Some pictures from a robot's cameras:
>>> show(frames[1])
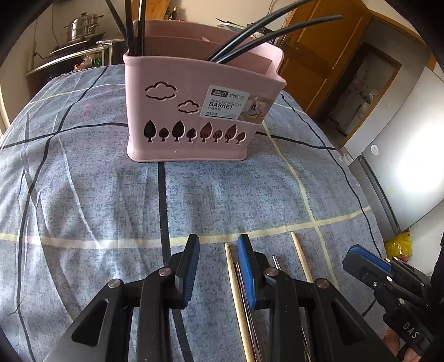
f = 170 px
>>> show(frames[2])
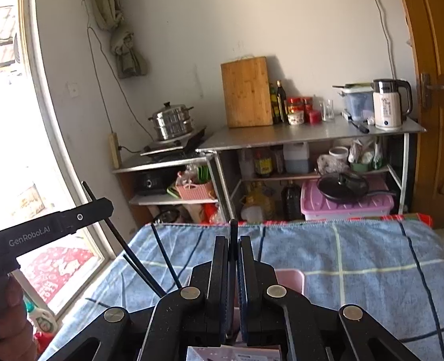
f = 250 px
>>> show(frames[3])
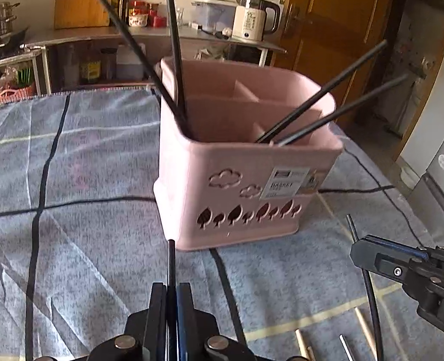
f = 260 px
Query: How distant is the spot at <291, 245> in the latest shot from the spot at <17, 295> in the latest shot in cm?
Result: 26.1cm
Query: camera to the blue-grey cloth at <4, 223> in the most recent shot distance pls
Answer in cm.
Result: 19.3cm
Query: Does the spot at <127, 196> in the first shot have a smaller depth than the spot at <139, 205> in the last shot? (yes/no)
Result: yes
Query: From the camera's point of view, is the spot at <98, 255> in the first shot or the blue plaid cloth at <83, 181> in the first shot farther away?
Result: the blue plaid cloth at <83, 181> in the first shot
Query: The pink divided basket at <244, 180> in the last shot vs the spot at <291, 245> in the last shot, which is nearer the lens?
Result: the pink divided basket at <244, 180> in the last shot
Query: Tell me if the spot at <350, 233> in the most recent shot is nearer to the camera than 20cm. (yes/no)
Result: no
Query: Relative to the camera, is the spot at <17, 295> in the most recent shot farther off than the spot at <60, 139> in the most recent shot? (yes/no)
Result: no
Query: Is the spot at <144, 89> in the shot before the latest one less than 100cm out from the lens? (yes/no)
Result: no
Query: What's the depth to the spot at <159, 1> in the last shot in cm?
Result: 123.4cm
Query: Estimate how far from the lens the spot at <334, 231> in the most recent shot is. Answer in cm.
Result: 29.0cm
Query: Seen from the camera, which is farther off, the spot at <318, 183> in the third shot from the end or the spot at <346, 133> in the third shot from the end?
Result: the spot at <346, 133> in the third shot from the end
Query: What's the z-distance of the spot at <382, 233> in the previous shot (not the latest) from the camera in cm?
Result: 44.0cm
